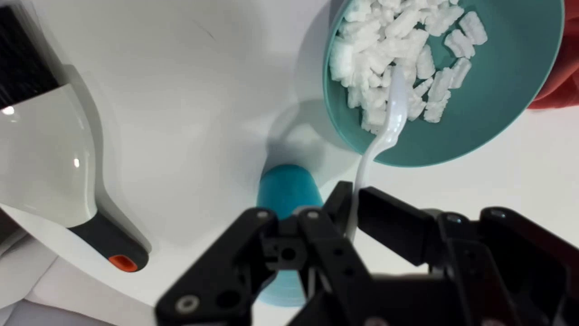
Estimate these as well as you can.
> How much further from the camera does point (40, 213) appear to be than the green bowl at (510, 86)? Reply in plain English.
44 millimeters more distance.
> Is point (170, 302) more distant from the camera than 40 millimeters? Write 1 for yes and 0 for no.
1
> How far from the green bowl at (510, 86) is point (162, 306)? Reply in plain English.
It comes to 306 millimeters.
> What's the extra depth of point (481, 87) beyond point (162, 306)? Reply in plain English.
Point (481, 87) is 214 millimeters farther back.
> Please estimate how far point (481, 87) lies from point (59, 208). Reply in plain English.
About 408 millimeters.
